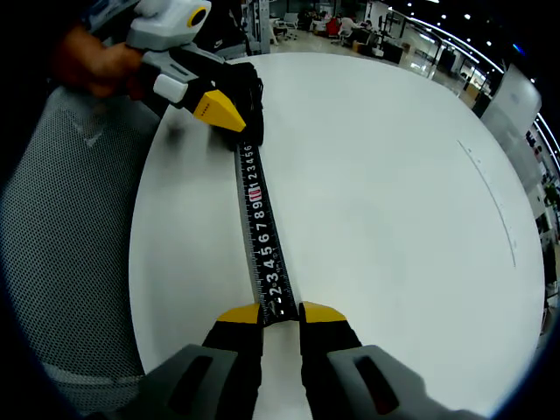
What's the depth of the tape measure in this frame? In centimetres, please. Round it.

12 cm

